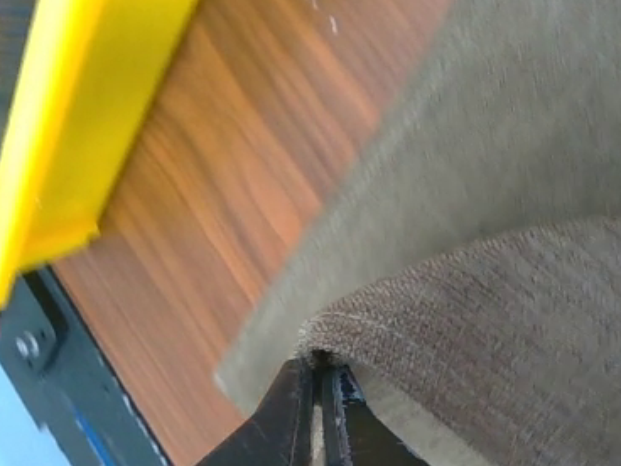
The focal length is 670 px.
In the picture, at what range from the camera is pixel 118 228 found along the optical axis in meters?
0.32

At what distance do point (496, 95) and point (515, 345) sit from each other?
6.8cm

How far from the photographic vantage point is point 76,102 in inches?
9.08

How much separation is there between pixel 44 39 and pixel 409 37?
0.10 m

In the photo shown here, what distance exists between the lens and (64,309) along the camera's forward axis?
37.6 cm

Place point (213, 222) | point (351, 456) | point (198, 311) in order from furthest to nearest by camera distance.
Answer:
point (198, 311), point (213, 222), point (351, 456)

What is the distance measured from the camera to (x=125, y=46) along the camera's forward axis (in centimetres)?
22.5

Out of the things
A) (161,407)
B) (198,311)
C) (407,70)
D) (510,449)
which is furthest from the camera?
(161,407)

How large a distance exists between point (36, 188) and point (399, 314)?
16.4cm

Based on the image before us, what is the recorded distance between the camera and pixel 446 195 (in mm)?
188

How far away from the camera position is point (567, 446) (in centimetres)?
13.2

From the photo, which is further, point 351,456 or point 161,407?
point 161,407

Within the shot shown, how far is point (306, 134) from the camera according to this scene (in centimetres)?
21.9

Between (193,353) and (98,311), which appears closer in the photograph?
(193,353)

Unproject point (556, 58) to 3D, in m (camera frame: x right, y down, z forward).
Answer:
(0.058, -0.041, 0.158)

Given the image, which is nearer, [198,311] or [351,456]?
[351,456]

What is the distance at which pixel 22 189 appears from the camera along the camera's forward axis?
0.786 feet

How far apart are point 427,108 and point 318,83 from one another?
0.04 m

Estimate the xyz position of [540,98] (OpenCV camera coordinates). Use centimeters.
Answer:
(5.6, -3.2, 16.2)

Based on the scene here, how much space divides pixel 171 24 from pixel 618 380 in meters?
0.18

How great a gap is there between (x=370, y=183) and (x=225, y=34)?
0.246 feet

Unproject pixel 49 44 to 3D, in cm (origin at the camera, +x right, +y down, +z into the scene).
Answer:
(-7.4, -5.3, 19.4)

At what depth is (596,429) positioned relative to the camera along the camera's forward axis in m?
0.13
